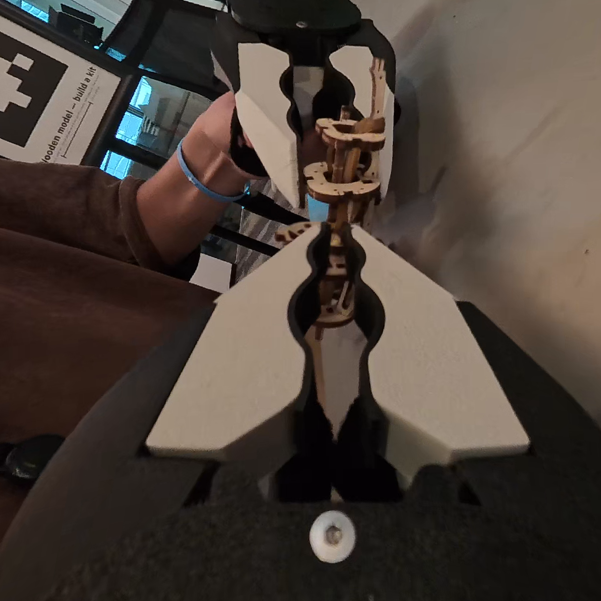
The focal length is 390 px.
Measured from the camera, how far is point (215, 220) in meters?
0.387

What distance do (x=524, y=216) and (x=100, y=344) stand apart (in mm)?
304

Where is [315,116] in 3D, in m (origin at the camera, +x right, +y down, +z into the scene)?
(0.010, -0.111, 0.222)

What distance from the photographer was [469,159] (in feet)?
0.530

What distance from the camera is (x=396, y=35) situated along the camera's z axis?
26.8 centimetres

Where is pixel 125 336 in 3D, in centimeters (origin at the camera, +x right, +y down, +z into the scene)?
(-13.6, 2.5, 33.0)

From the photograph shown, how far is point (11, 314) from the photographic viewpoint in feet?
0.990

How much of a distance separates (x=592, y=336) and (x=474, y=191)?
79mm

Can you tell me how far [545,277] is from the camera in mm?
117

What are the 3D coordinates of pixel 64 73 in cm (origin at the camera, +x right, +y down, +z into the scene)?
(-35.0, -34.6, 59.8)

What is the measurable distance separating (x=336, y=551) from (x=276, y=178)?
0.439 ft

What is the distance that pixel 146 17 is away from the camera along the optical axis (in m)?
1.294

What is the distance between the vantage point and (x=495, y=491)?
0.058 metres

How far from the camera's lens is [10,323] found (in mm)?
299

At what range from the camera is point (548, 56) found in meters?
0.137
